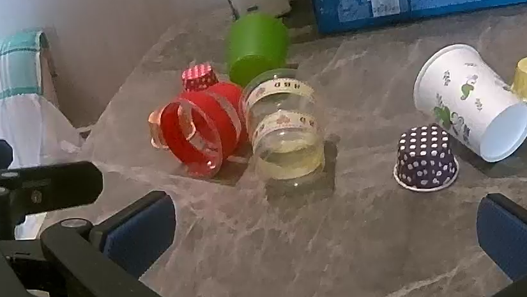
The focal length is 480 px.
If they were matching objects, which would take up more pixels in this wrist-camera shot, the green cup at (260, 39) or the white cup at (458, 88)?

the white cup

From the camera's view, to catch the white cup at (458, 88) before it topples sideways into the green cup at (260, 39), put the support on its right or left side?

left

Which object has less sideways clearance from the picture's right border, the green cup at (260, 39) or the white cup at (458, 88)?

the white cup

If a point cloud filter discards everything nearer than a cutoff distance, which of the white cup at (458, 88) or the green cup at (260, 39) could survive while the other is cut?

the green cup

